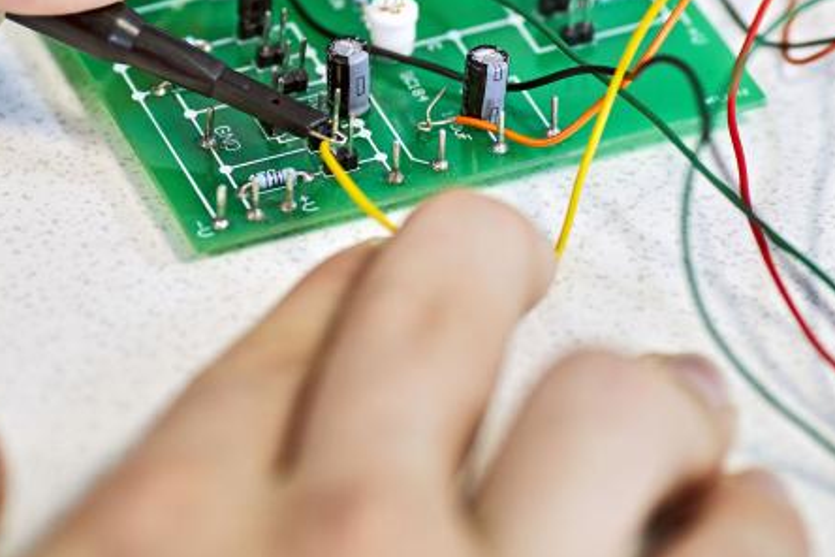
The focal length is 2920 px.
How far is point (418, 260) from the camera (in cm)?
33.7
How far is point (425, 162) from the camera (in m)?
0.38
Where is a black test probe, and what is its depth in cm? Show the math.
Position in the image: (177, 66)
Edges: (12, 14), (328, 127)
Apparent span = √((328 − 12)² + (127 − 14)²) = 336 px
Physical span ≈ 4.3 cm
Depth = focal length × physical span ÷ apparent span = 2920 × 4.3 ÷ 336 = 37.4 cm
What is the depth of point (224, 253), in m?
0.37
